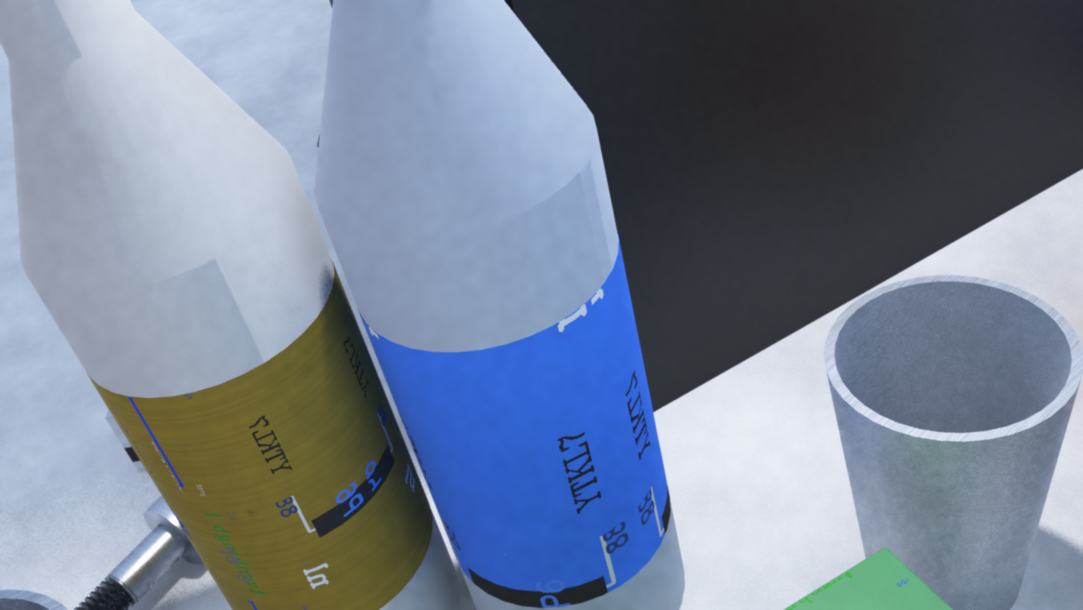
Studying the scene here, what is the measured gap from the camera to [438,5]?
0.841ft

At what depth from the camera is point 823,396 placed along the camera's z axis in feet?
1.510

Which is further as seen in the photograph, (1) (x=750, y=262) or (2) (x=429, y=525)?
(1) (x=750, y=262)

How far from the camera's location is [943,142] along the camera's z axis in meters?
0.481

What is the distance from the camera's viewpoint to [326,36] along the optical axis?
84.1 centimetres

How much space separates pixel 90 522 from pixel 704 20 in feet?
1.087

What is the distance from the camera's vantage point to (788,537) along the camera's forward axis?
0.410 meters

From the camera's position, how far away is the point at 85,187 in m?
0.273

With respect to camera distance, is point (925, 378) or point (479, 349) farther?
point (925, 378)

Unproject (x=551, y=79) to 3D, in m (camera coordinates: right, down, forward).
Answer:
(0.002, -0.056, 0.280)

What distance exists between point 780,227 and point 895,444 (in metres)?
0.163

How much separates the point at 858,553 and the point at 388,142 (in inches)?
9.27

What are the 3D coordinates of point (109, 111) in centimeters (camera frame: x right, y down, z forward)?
(-10.3, -4.6, 26.9)

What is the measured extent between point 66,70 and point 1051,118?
419 mm

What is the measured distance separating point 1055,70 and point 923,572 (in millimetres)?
258

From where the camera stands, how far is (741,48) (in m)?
0.402

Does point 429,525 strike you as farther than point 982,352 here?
Yes

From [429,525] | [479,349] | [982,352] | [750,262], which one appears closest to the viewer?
[479,349]

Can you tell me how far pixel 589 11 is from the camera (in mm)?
364

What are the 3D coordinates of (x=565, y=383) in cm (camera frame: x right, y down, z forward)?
(0.6, 2.1, 30.5)

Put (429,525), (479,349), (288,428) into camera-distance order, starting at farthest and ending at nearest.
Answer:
(429,525), (288,428), (479,349)

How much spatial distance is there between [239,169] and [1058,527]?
296 mm

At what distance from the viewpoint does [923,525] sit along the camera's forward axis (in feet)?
1.082
